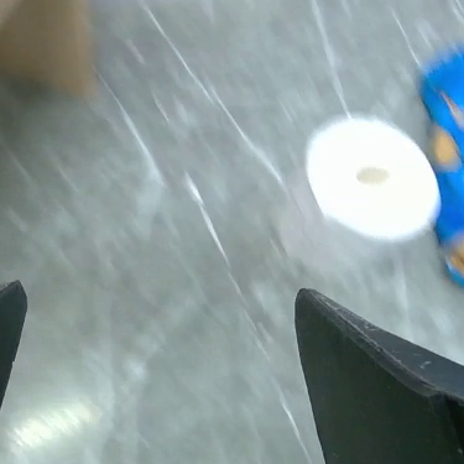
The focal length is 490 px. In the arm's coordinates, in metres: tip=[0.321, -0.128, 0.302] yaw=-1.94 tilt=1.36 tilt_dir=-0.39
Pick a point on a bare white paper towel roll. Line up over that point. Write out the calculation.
Bare white paper towel roll: at (366, 191)
Spot straight below the gripper: (133, 420)
Error right in the image: about 0.182 m
Error up in the image: about 0.171 m
Image right, in the arm's axes = (cos(yaw), sin(yaw)) = (cos(-1.94), sin(-1.94)) = (-0.361, -0.933)
Image up, in the arm's axes = (-sin(yaw), cos(yaw)) = (0.933, -0.361)
Move = error right * image right + error up * image up = 0.182 * (-0.361, -0.933) + 0.171 * (0.933, -0.361) = (0.094, -0.232) m
Goal = tip + move = (0.321, -0.128) + (0.094, -0.232) = (0.415, -0.360) m
Length of the move = sqrt(0.094^2 + (-0.232)^2) = 0.250 m
Lined up to begin with (within 0.02 m)? 0.250 >= 0.02, so no
